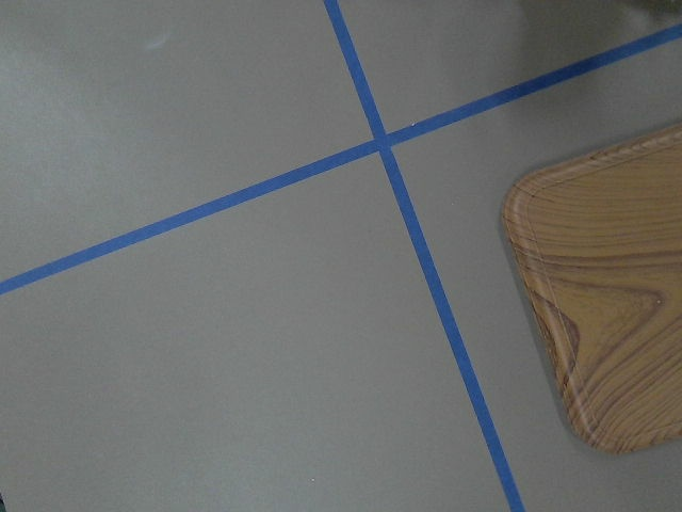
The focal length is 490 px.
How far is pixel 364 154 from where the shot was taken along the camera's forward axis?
0.38m

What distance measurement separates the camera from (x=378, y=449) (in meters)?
0.39

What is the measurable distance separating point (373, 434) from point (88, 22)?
401 mm

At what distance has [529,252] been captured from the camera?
0.36 meters

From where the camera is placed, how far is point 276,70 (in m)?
0.39

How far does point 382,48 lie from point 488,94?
8.9 centimetres

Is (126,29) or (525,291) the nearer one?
(525,291)

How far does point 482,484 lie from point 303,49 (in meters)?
0.36

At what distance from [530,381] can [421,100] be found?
0.23 meters

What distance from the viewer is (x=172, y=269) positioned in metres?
0.40

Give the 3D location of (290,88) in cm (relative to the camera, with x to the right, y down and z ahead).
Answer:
(-4.0, -13.3, 38.7)

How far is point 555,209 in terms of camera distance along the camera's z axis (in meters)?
0.36

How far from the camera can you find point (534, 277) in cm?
36.1

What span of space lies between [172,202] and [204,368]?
5.33 inches

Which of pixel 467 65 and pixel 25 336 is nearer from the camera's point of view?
pixel 467 65

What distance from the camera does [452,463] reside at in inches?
15.02

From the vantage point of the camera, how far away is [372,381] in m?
0.39

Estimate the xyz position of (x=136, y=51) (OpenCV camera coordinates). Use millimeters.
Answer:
(-164, -166, 397)

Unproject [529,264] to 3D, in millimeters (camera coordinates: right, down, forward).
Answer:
(137, 4, 362)

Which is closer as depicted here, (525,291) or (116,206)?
(525,291)

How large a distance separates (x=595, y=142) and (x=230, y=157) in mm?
278
